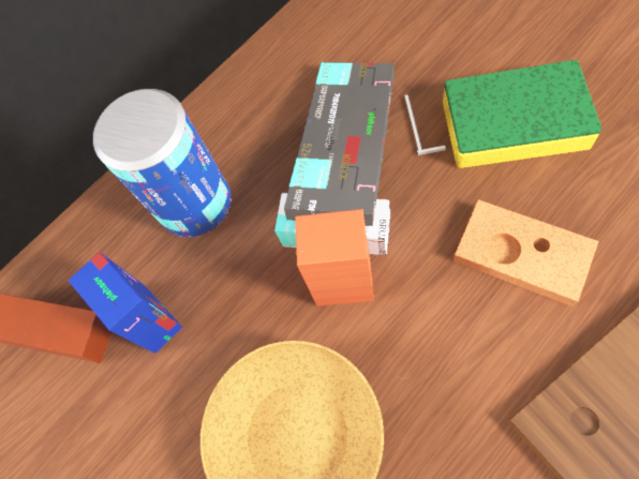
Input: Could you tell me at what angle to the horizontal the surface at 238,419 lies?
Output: 33 deg
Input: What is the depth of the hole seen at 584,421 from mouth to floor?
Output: 0.3 cm
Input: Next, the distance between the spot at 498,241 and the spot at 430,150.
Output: 9.7 cm
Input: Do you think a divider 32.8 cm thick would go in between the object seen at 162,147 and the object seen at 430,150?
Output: no
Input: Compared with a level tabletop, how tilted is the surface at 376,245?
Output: 90 deg
